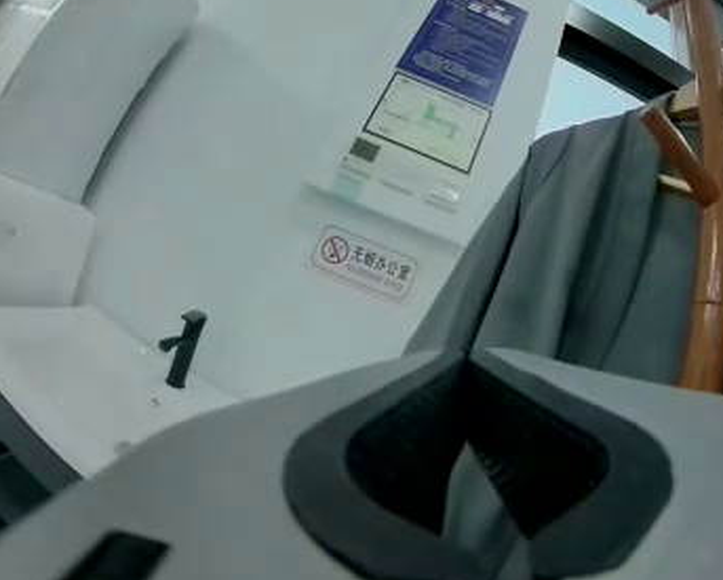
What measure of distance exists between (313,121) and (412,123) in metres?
0.261

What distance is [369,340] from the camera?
774mm

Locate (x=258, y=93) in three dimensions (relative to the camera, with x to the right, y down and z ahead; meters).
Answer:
(-0.312, -0.504, 0.774)

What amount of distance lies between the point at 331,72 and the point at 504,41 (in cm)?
53.9

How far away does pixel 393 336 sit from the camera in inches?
30.21

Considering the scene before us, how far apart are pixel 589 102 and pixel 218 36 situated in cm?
153.6

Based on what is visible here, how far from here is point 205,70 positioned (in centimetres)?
78.8

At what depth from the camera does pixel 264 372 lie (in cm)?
80.2

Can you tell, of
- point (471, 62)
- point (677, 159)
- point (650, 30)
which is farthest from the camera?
point (650, 30)

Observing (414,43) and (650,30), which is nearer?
(414,43)

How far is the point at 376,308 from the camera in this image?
77.0 cm

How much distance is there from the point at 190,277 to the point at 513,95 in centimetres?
98.4

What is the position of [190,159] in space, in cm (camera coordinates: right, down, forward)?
(-47.1, -31.3, 79.8)

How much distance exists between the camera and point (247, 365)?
80.6 centimetres

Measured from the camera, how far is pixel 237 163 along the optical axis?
78.8 centimetres

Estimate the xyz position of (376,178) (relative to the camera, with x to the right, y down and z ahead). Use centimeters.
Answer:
(2.7, -26.2, 73.0)

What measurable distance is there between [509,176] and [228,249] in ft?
2.387

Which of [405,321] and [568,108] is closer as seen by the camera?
[405,321]

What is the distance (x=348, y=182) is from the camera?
739mm

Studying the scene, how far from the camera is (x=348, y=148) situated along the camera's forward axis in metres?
0.738

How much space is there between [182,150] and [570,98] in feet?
4.964

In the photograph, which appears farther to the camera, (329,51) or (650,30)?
(650,30)

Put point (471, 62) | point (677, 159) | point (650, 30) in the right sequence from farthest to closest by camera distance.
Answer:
1. point (650, 30)
2. point (471, 62)
3. point (677, 159)
